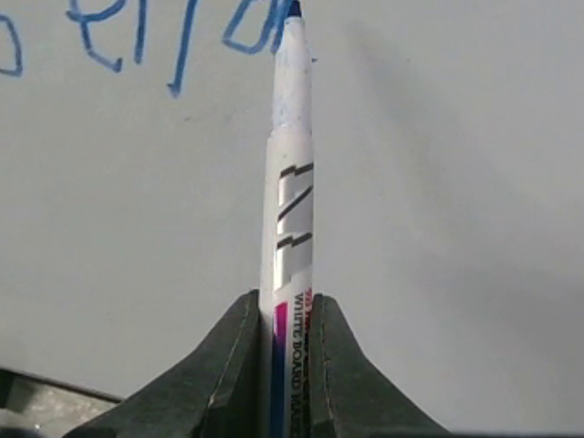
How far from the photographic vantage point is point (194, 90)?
214 mm

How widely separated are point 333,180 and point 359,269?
0.04 meters

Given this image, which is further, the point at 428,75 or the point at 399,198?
the point at 399,198

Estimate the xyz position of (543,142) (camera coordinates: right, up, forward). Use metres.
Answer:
(0.074, 0.023, 0.198)

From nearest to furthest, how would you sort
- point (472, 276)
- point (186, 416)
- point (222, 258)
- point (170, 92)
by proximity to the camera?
1. point (186, 416)
2. point (170, 92)
3. point (472, 276)
4. point (222, 258)

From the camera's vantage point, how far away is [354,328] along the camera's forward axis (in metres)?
0.27

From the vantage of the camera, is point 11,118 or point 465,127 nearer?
point 465,127

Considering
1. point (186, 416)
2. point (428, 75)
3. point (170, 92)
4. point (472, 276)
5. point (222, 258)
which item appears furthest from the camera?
point (222, 258)

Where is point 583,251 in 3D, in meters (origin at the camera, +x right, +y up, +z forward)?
(0.096, -0.011, 0.220)

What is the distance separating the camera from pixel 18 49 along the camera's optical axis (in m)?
0.22

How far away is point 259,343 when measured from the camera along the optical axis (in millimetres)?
126

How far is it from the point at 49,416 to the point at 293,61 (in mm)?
290

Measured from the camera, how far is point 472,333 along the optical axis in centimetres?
25.5

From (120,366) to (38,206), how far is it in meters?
0.10

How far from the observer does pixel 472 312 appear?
249 mm

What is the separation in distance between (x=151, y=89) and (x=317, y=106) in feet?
0.18

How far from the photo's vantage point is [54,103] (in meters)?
0.23

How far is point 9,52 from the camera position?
0.727 feet

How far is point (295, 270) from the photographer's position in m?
0.13

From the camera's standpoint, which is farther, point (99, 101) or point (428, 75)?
point (99, 101)

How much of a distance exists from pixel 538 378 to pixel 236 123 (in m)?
0.15

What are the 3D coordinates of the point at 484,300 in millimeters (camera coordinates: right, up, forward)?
(70, -30, 244)

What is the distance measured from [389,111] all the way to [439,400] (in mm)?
141
